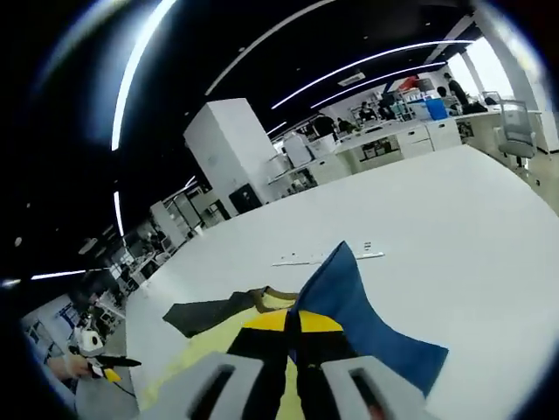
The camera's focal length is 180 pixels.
range to the point at [366, 80]: 431 cm
the point at [188, 129] depth from viewpoint: 270 cm
distance between the point at [352, 153] and the point at [366, 80]: 418 cm
closer to viewer the point at [398, 93] vs the point at [299, 139]: The point at [299, 139]
